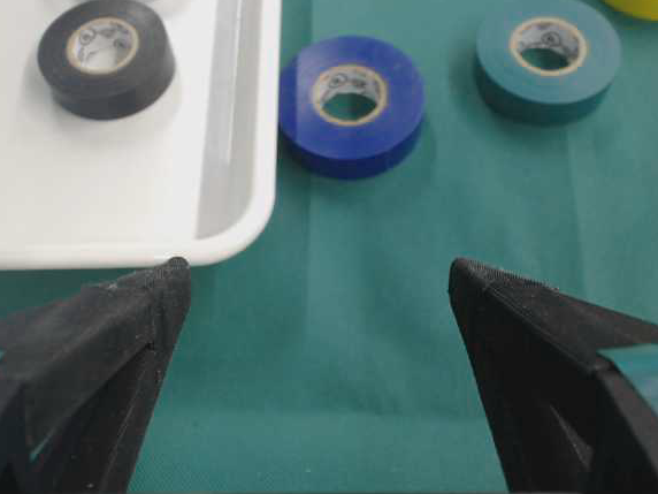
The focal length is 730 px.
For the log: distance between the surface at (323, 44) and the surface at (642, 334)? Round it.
29 cm

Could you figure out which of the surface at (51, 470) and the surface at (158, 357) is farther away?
The surface at (158, 357)

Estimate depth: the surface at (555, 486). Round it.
12 cm

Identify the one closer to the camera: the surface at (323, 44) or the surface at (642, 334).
The surface at (642, 334)

